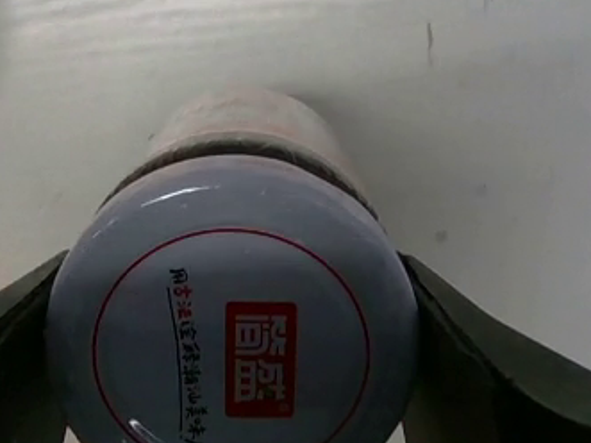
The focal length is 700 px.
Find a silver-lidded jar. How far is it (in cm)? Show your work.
Position in the image: (231, 315)
Edges: (63, 401), (381, 230)
Size in pixels = sqrt((381 - 63)^2 + (401 - 230)^2) = 361 px
Actual size ≈ 5.9 cm
Distance from the camera = focal length * actual size / size in pixels = 700 * 5.9 / 361 = 11.4 cm
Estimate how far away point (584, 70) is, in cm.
24.4
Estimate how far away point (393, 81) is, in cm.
24.4
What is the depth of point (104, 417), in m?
0.114
